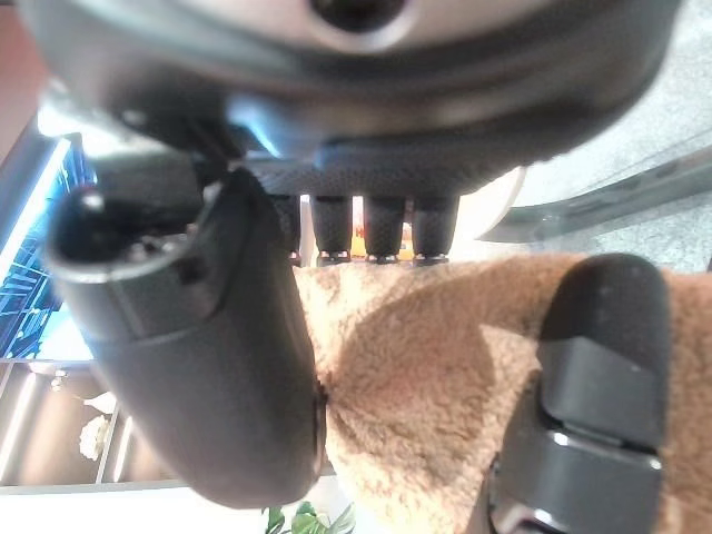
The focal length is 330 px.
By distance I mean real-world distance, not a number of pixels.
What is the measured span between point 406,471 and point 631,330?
0.206 feet

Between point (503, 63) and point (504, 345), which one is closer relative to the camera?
point (503, 63)

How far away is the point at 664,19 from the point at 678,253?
2.206 ft

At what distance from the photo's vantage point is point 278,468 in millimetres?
75

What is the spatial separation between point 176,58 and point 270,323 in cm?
4.3

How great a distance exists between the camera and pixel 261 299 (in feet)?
0.204

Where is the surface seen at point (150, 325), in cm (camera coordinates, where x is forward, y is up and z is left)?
(5.2, -0.8, 3.2)

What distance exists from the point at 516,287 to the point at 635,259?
30mm

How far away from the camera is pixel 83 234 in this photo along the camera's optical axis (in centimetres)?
5.1

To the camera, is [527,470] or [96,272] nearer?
[96,272]

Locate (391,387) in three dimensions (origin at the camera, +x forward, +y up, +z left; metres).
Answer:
(0.087, -0.029, -0.009)

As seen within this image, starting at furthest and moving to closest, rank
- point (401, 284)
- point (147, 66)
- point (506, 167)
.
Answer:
point (401, 284)
point (506, 167)
point (147, 66)

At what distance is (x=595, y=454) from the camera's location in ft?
0.226

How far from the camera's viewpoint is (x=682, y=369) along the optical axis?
0.252 ft

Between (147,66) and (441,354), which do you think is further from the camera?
(441,354)

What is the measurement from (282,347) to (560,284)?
0.205 ft

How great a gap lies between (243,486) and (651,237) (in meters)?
0.720

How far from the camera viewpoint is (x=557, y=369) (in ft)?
0.249

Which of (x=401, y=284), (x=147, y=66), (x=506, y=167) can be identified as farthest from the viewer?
(x=401, y=284)

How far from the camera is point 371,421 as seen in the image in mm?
88

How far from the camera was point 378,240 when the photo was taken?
14.4 cm

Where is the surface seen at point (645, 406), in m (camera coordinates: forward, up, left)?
(0.071, -0.027, -0.061)

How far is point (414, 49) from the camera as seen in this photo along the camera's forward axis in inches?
1.69
